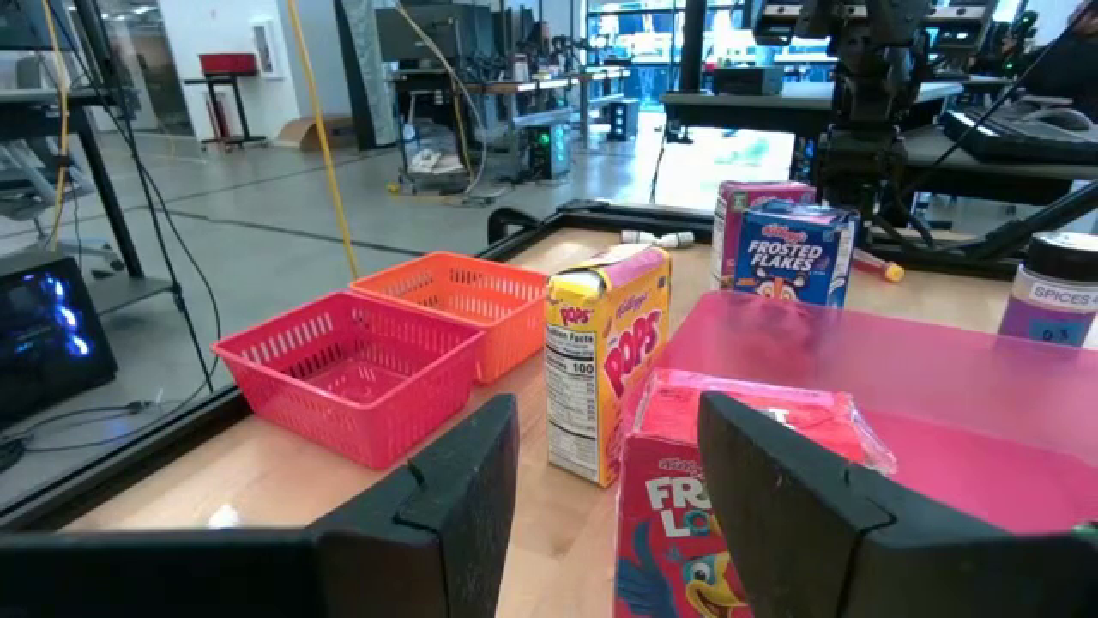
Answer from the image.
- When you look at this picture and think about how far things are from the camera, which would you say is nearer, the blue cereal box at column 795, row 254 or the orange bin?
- The blue cereal box is the nearer one.
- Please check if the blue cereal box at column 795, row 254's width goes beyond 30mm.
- yes
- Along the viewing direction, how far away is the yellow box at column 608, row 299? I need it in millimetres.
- I'd say 276mm.
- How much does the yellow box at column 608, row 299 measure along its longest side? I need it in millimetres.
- About 131mm.
